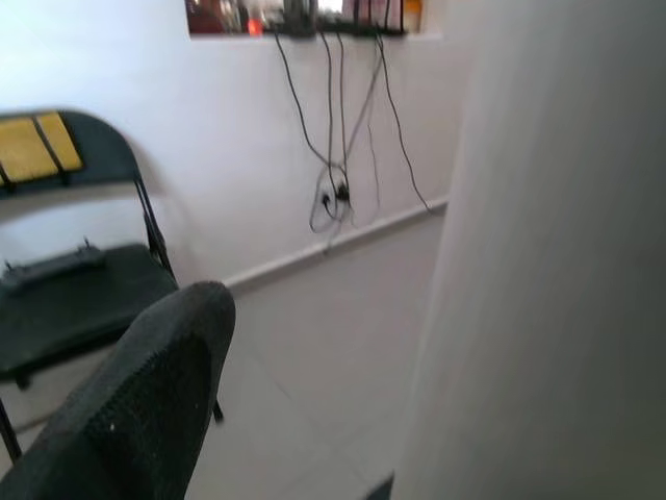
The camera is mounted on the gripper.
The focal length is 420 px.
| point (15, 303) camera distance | 84.0 cm |
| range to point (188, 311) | 8.2 cm |
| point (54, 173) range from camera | 89.2 cm |
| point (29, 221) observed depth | 93.9 cm |
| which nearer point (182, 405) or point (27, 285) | point (182, 405) |
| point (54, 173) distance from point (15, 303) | 27.8 cm |
